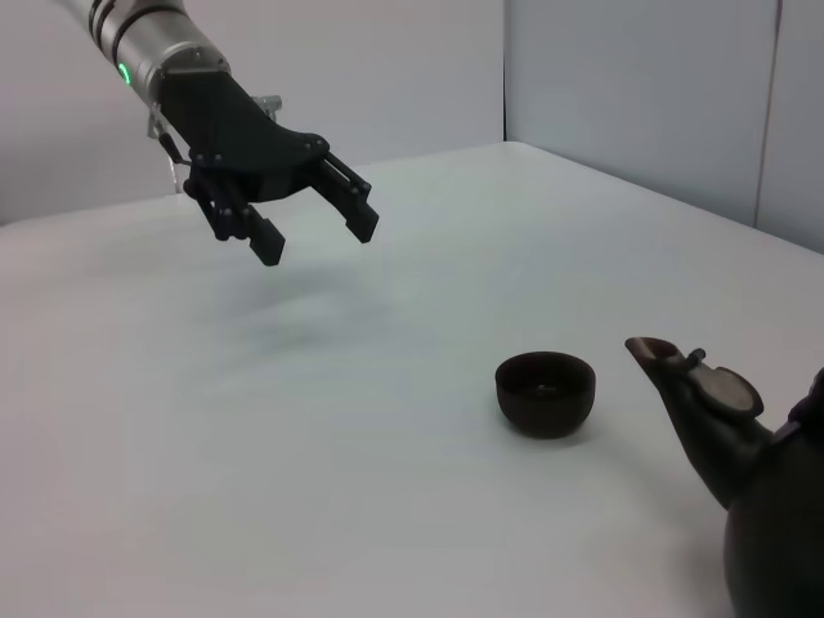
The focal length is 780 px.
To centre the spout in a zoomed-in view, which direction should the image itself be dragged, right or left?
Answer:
Left.
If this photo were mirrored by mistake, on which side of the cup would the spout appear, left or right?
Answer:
Left.
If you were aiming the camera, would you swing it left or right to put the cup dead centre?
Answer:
Right.
